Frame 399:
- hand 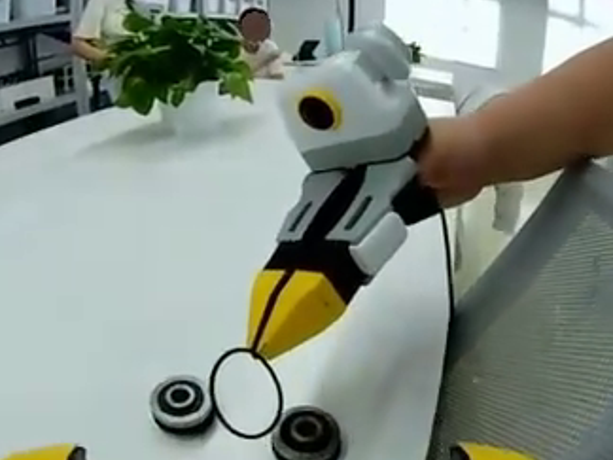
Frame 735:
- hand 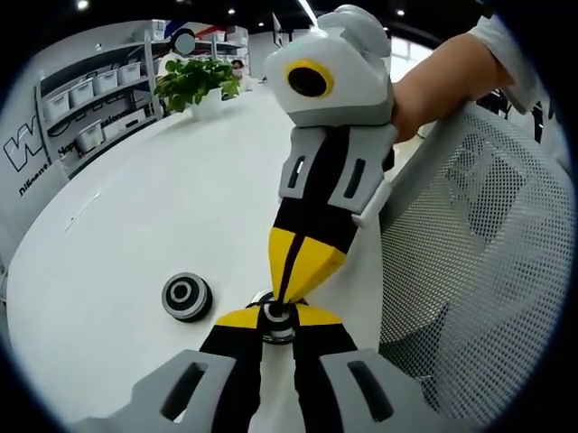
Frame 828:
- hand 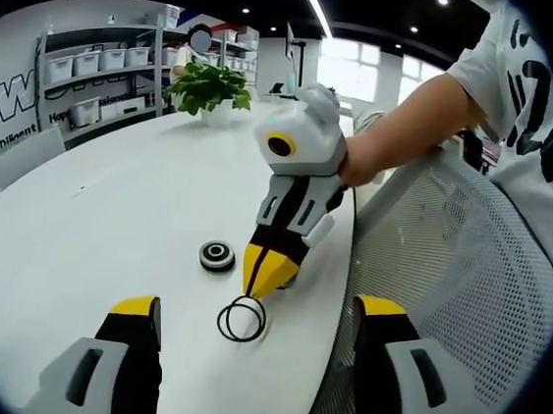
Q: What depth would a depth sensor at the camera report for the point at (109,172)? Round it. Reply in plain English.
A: From the lens, the point at (109,172) is about 42 cm away.
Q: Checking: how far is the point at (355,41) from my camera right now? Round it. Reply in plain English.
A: The estimated depth of the point at (355,41) from the camera is 374 cm.
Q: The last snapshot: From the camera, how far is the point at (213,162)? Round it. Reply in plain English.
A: The depth of the point at (213,162) is 50 cm.
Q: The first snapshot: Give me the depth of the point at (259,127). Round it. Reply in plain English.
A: Looking through the camera, the point at (259,127) is about 95 cm away.
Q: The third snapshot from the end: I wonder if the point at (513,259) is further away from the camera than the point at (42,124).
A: No
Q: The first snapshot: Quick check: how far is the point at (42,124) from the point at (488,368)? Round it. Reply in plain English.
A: The vector from the point at (42,124) to the point at (488,368) has a length of 283 cm.
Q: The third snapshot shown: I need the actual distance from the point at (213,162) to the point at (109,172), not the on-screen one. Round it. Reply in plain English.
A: In the real scene, the point at (213,162) and the point at (109,172) are separated by 30 cm, point to point.
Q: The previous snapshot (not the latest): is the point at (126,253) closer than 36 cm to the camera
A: Yes
